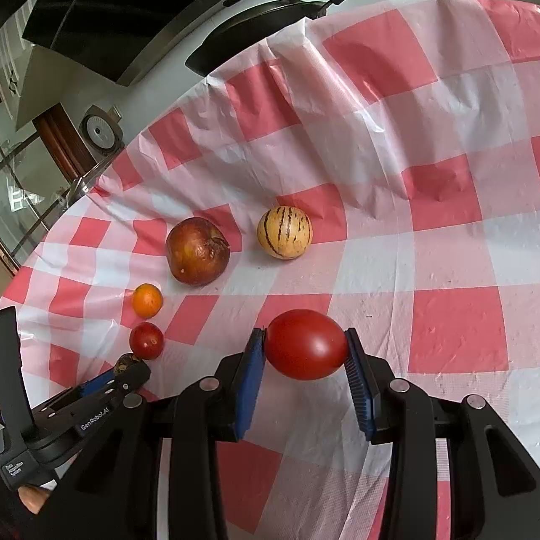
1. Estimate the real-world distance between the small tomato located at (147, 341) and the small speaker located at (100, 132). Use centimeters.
118.7cm
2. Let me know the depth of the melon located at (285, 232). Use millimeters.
201mm
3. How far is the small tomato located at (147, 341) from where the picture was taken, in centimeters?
20.0cm
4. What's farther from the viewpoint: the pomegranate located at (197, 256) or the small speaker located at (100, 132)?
the small speaker
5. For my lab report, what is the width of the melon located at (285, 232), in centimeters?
4.6cm
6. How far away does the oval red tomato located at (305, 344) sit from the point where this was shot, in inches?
3.9in
